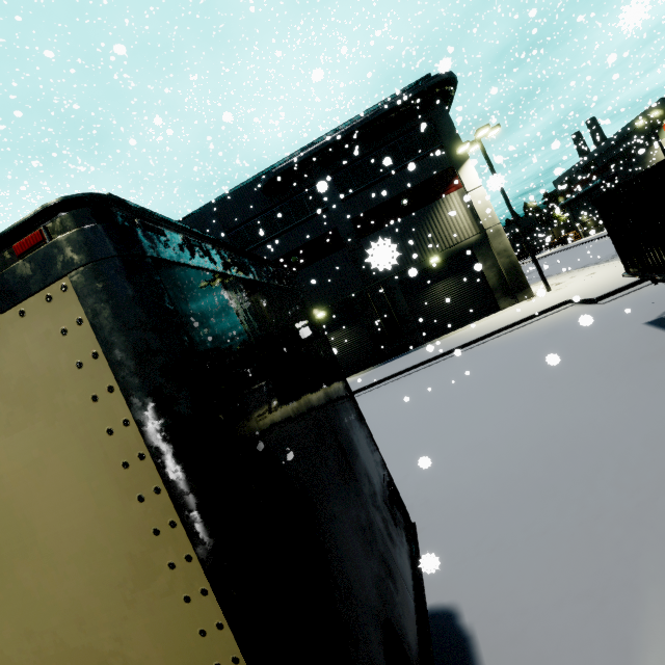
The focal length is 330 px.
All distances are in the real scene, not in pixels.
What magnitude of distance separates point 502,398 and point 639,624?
19.7 feet

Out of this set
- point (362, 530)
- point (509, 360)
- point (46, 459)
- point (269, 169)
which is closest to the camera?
point (46, 459)

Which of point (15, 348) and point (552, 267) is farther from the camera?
point (552, 267)

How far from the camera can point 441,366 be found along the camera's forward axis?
48.5 ft

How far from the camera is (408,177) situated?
826 inches

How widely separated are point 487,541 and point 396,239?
19.2m

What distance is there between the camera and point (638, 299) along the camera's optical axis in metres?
11.3

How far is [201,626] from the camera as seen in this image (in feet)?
3.55

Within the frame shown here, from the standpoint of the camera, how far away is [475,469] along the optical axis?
236 inches

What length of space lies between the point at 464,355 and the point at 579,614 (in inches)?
480

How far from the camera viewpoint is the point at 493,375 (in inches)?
412

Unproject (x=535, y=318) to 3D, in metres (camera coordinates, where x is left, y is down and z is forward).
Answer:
(-9.23, -0.64, 15.11)

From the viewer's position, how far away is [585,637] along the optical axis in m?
2.85

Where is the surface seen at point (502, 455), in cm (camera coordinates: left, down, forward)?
(-307, 223, 602)

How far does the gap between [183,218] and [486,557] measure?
25358 mm

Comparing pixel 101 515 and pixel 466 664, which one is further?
pixel 466 664

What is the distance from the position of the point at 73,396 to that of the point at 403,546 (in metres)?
2.70

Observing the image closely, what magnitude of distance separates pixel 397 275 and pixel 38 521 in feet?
70.3

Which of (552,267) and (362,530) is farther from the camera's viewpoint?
(552,267)

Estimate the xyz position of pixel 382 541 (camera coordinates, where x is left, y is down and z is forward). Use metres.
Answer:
(-0.35, 1.45, 2.30)

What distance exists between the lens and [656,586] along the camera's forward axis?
2988 millimetres

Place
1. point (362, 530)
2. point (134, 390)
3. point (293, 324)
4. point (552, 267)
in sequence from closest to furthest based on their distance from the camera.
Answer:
1. point (134, 390)
2. point (362, 530)
3. point (293, 324)
4. point (552, 267)

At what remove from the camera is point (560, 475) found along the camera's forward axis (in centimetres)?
487
